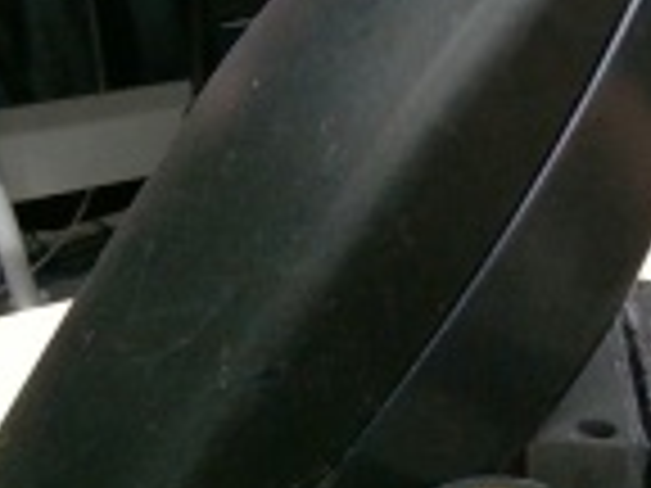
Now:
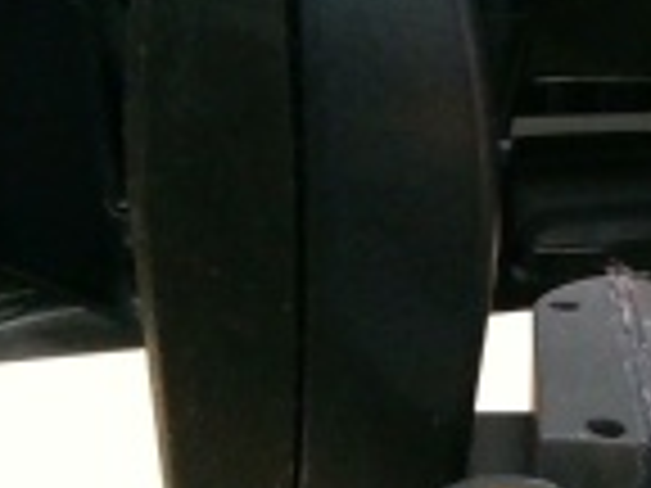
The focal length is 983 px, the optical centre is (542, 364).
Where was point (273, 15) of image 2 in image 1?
moved
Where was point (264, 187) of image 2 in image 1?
moved
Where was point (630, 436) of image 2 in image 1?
on the gripper
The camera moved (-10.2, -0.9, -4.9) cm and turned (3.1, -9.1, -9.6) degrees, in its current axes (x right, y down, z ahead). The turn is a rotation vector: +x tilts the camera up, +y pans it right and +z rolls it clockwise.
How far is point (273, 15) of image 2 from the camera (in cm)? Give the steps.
Match in image 1: it moved, so can't triangulate
Depth ≈ 7.8 cm
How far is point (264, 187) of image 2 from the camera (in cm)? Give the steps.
Match in image 1: it moved, so can't triangulate
Depth ≈ 8.2 cm
